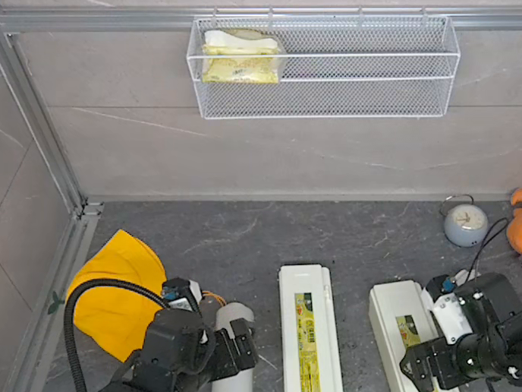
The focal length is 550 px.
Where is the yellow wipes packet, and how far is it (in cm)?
(231, 55), 88.9 cm
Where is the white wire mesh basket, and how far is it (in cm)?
(417, 73), 89.6 cm
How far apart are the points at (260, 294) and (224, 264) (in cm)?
10.7
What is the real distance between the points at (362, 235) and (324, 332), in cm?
30.6
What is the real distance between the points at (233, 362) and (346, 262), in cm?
44.4
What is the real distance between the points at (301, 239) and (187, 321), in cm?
55.4
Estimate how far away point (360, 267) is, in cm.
111.5
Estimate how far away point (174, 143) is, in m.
1.143
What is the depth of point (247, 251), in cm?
113.9
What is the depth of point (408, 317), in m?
0.932
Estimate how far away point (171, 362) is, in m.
0.619
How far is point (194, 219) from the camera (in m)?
1.205
